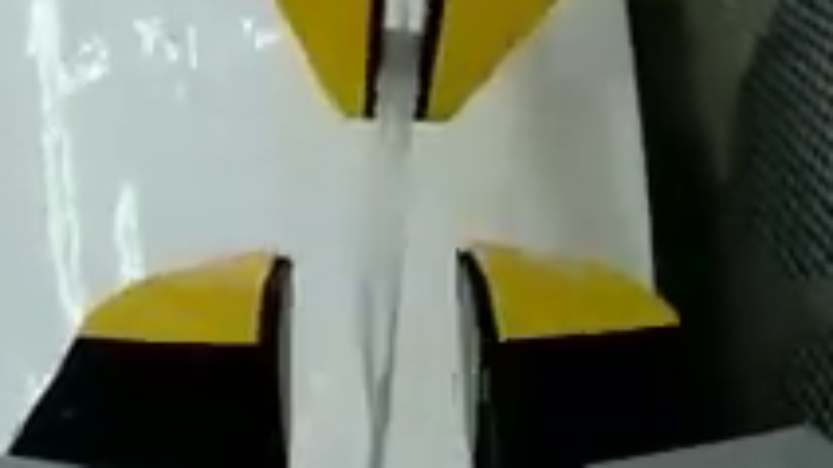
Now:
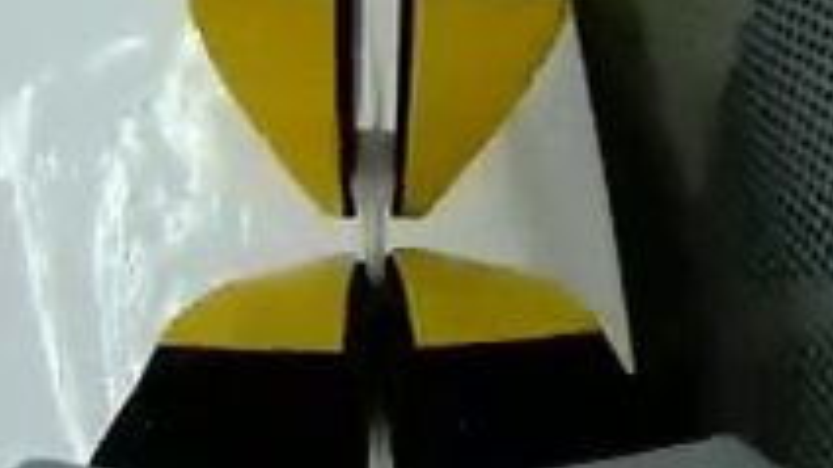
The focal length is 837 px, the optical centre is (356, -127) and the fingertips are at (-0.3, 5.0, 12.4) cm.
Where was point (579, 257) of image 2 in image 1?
[621, 246]
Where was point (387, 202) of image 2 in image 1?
[410, 105]
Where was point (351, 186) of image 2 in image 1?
[375, 86]
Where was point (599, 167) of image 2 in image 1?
[633, 143]
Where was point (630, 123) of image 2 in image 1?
[665, 105]
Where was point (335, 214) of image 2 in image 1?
[355, 115]
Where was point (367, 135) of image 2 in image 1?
[394, 34]
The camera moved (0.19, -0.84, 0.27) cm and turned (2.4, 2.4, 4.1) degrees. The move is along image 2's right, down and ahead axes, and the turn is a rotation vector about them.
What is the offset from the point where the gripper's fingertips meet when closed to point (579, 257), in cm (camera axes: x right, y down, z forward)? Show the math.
In image 1: (621, 246)
Lens distortion: too large to triangulate
Depth by eye ≈ 16.6 cm
Right of the camera ≈ 4.9 cm
Down from the camera ≈ 8.5 cm
From the fingertips = (right, down, depth) - fingertips = (4.9, 8.5, 16.6) - (-0.3, 5.0, 12.4) = (5.2, 3.5, 4.2) cm
Between the fingers? no
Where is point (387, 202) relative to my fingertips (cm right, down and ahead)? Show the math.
In image 1: (410, 105)
Lens distortion: too large to triangulate
Depth by eye ≈ 13.5 cm
Right of the camera ≈ 0.5 cm
Down from the camera ≈ 5.6 cm
From the fingertips = (right, down, depth) - fingertips = (0.5, 5.6, 13.5) - (-0.3, 5.0, 12.4) = (0.8, 0.6, 1.1) cm
Between the fingers? maybe
